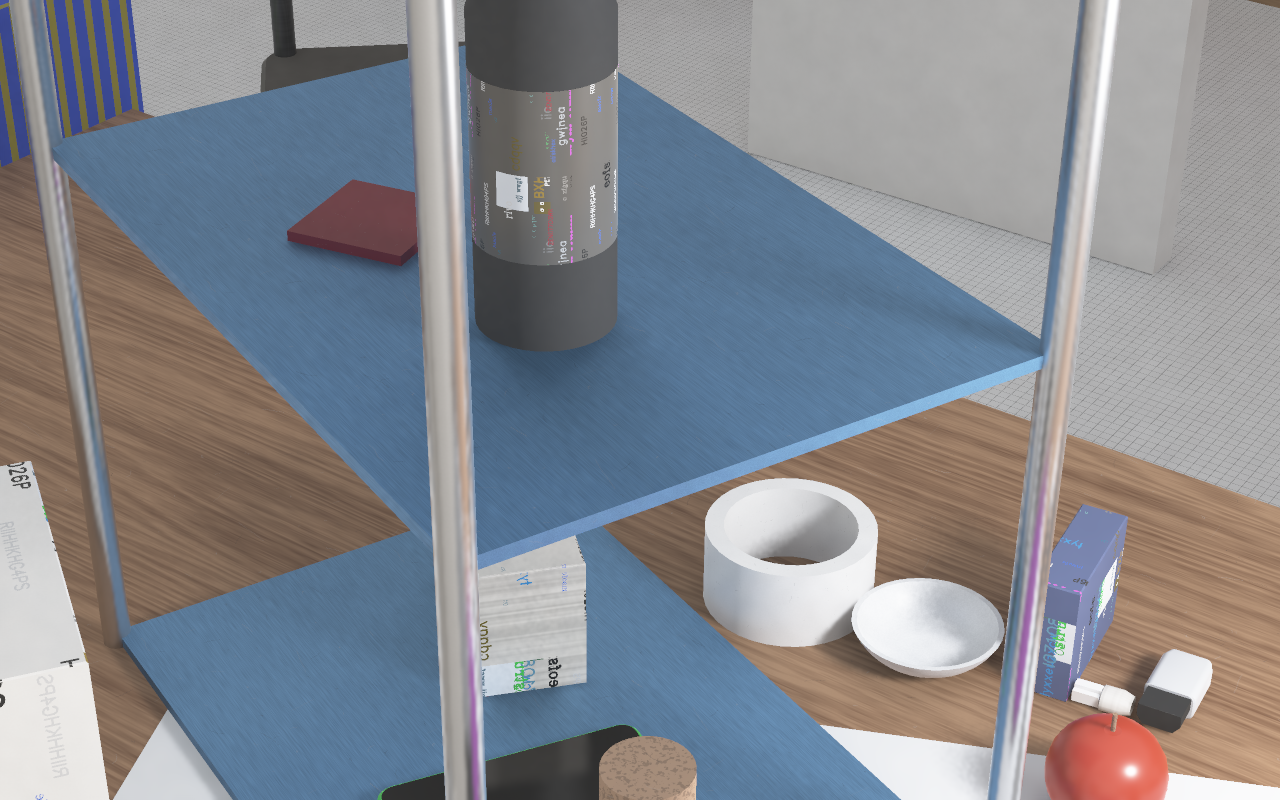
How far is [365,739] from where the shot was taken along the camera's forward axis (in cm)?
116.3

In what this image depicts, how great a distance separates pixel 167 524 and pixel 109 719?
18.2 cm

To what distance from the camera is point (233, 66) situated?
13.024ft

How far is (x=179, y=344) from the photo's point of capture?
1524mm

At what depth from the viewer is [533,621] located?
46.23 inches

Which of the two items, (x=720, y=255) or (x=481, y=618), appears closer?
(x=720, y=255)

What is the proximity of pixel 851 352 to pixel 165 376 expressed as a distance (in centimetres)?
69.7

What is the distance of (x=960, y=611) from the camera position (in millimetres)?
1254

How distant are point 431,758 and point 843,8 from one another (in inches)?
96.80

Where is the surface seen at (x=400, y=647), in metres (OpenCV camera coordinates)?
(-0.132, 0.136, 1.230)

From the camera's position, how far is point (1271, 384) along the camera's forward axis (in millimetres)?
3060

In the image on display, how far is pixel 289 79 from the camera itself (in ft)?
9.105

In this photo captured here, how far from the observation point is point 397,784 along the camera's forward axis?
3.719ft

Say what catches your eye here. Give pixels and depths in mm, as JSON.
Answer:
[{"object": "plug", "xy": [1103, 697], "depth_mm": 1191}, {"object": "bowl", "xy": [927, 627], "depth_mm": 1253}]

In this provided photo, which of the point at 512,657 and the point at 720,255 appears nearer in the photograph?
the point at 720,255

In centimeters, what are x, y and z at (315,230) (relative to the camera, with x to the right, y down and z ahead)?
(-14.5, -7.6, 99.7)

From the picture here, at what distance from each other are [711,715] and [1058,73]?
2.258 metres

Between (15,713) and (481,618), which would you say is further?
(481,618)
